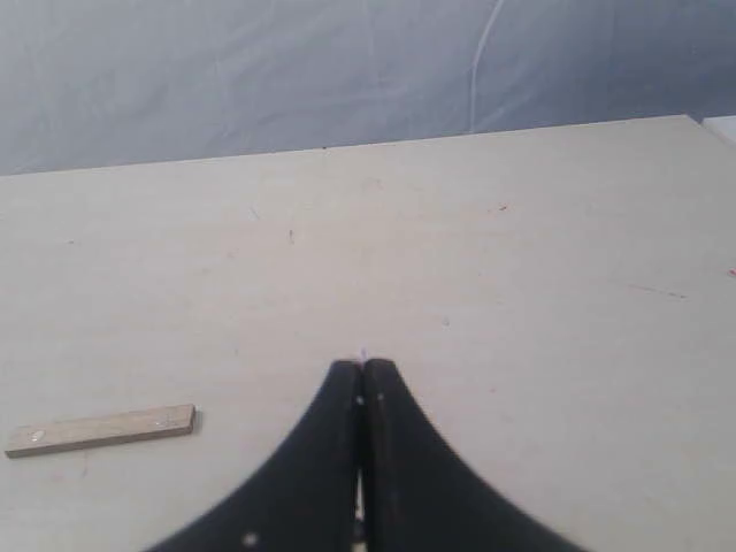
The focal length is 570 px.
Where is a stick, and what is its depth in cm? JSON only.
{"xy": [99, 428], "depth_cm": 35.3}
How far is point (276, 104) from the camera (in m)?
0.823
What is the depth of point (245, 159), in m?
0.692
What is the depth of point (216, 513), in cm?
6.5
